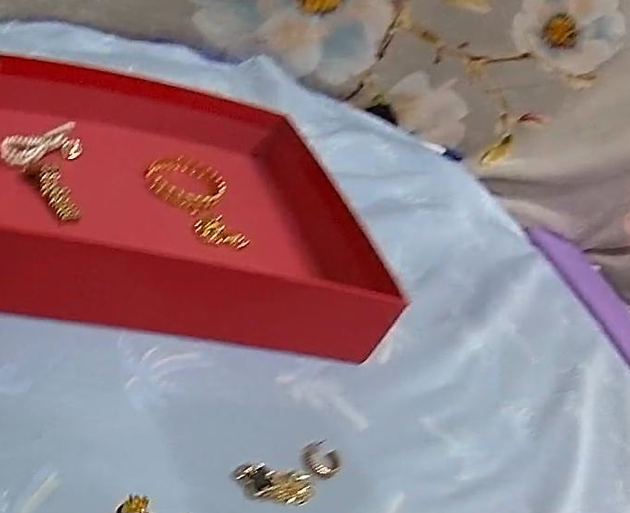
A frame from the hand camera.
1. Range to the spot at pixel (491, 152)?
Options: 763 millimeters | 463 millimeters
763 millimeters
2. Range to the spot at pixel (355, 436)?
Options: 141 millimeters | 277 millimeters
277 millimeters
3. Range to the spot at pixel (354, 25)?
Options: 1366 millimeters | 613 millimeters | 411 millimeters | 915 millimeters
613 millimeters
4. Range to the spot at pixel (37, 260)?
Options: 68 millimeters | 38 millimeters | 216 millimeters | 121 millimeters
216 millimeters
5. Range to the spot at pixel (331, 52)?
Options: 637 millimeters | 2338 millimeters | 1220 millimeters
637 millimeters
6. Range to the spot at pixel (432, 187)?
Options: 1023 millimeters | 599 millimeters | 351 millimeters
599 millimeters
